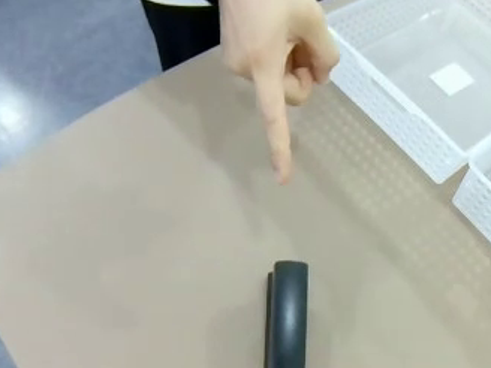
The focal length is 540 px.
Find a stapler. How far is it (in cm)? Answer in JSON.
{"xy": [288, 332], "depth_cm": 42.2}
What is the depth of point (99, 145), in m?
0.51
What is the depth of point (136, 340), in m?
0.45
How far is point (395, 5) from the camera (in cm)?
59.6
